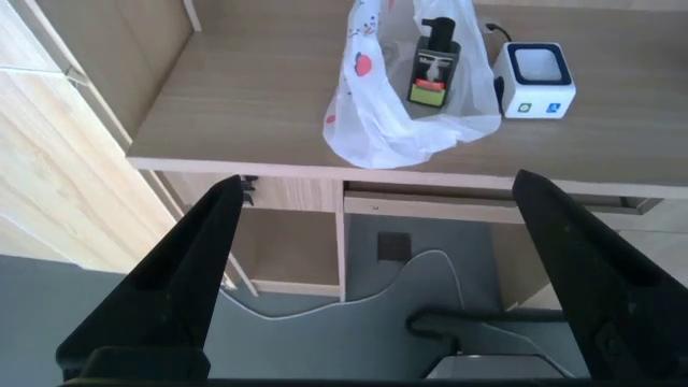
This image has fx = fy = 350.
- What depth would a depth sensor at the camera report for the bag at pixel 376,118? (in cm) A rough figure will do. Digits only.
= 44
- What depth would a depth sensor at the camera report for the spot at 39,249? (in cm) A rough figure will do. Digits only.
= 105
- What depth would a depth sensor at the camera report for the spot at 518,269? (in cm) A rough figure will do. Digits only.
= 102
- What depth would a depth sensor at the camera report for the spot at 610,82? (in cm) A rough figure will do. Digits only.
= 63
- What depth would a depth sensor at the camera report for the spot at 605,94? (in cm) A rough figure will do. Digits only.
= 61
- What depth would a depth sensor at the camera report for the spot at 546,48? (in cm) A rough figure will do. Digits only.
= 57
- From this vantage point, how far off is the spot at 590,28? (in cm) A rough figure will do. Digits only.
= 73
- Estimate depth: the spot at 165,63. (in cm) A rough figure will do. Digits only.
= 64
